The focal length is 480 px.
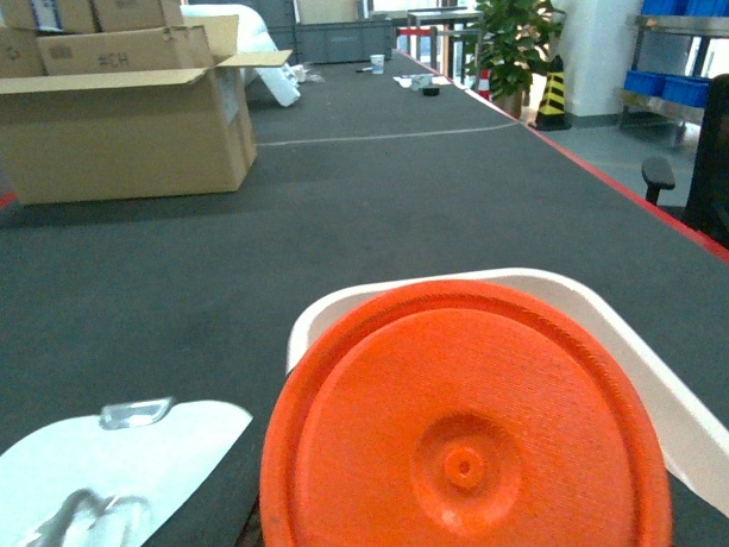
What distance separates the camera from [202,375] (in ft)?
1.75

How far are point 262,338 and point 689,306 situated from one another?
0.54 metres

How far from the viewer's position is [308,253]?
0.77m

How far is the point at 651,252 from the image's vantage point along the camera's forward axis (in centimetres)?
70.2

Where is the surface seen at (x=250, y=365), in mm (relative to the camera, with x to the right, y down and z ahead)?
(-130, 105, 543)

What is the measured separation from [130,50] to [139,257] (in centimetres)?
41.2

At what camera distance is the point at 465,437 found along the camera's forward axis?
0.208 feet

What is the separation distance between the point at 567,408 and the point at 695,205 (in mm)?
1509

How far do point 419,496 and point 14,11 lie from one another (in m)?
1.16

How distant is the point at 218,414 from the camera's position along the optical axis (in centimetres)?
45.9

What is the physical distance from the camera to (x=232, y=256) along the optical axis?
77.5 centimetres

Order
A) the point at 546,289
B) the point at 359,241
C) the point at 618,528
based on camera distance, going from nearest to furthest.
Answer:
the point at 618,528
the point at 546,289
the point at 359,241

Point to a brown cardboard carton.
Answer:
(123, 126)

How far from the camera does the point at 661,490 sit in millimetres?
59

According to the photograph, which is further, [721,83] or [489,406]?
[721,83]

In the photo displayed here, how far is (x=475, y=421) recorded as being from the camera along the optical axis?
6.3 cm

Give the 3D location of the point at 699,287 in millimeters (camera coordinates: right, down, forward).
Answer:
(448, 18, 615)

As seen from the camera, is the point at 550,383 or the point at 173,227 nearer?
the point at 550,383
